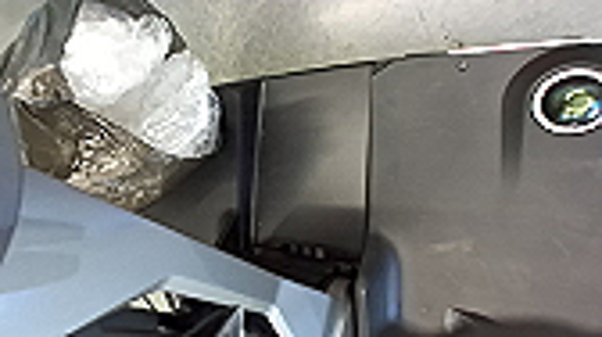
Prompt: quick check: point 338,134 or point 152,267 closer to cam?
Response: point 152,267

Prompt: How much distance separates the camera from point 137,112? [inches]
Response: 13.4in

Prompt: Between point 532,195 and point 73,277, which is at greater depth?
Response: point 532,195

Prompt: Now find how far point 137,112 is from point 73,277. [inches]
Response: 9.2in

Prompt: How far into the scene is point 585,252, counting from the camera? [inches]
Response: 10.8in

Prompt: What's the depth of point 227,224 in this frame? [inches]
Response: 18.4in

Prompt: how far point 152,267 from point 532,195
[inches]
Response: 12.3in

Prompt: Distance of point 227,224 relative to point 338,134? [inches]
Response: 8.0in

